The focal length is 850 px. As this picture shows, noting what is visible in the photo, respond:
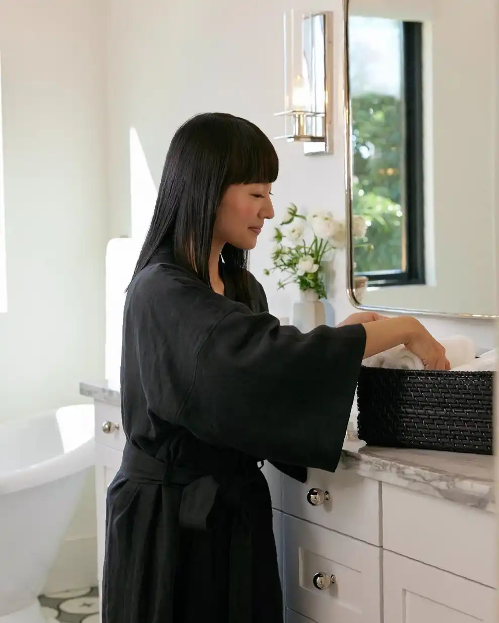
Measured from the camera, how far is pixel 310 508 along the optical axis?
154 centimetres

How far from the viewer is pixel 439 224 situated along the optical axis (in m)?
1.85

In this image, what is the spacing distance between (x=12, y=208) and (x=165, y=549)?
1931 millimetres

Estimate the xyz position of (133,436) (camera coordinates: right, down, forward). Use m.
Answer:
(-0.20, 0.22, 1.48)

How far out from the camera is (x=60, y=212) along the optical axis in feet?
10.4

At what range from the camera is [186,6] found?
2.74 metres

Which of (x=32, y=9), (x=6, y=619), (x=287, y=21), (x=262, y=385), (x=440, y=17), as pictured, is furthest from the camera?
(x=32, y=9)

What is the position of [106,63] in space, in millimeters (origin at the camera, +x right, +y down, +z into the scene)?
(-545, -942, 3240)

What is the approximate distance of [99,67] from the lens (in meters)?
3.24

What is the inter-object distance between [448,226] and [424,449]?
1.96ft

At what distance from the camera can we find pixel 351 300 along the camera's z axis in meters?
2.09

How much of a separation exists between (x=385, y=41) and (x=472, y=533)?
1.18 meters

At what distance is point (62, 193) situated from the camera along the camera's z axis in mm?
3172

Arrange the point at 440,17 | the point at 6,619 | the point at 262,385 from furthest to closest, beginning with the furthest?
the point at 6,619 → the point at 440,17 → the point at 262,385

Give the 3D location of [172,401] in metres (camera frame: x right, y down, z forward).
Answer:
(-0.12, 0.14, 1.33)

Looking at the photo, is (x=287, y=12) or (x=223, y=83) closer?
(x=287, y=12)

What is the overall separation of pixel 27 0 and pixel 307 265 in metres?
1.67

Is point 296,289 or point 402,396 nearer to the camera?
point 402,396

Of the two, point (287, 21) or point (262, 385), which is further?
point (287, 21)

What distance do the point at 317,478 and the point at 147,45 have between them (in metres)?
1.95

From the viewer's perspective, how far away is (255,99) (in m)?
2.46

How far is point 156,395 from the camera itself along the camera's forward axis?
1354 millimetres

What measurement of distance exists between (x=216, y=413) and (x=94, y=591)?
80.7 inches
